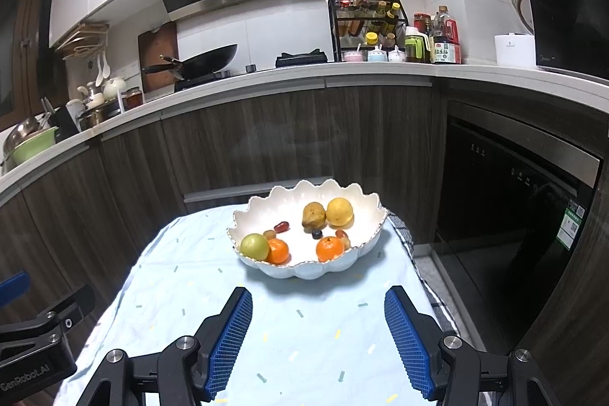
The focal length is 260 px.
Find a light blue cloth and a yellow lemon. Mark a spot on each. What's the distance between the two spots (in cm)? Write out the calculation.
Light blue cloth: at (298, 352), depth ~ 29.7 cm
Yellow lemon: at (339, 211), depth ~ 49.5 cm
Offset across the image ~ 19.5 cm
Depth offset = 49.5 - 29.7 = 19.8 cm
Straight-line distance = sqrt(offset across the image**2 + depth offset**2) = sqrt(19.5**2 + 19.8**2) = 27.8 cm
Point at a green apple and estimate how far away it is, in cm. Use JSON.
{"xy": [255, 245], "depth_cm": 39.6}
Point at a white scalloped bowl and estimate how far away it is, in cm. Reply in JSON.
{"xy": [249, 211], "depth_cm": 52.0}
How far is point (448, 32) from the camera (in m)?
0.645
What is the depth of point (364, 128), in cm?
80.1
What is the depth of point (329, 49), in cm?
110.5
